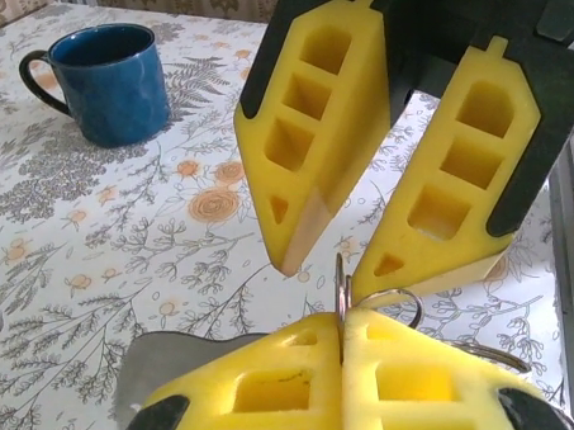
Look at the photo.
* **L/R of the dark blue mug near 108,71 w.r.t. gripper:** left
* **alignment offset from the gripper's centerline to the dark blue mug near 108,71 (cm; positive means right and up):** -18.6, -4.1
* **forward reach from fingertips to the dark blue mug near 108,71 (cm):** 31.8
